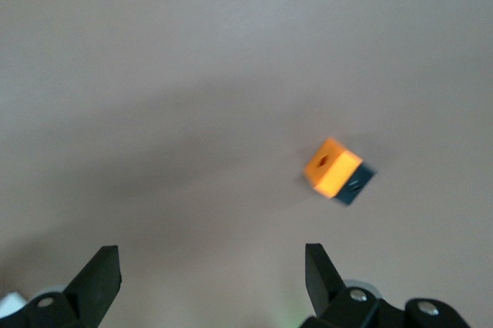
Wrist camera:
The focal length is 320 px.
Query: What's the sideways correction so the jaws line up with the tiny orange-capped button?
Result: 164 mm to the right
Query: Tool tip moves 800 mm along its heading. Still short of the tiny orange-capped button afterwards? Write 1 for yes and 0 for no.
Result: 0
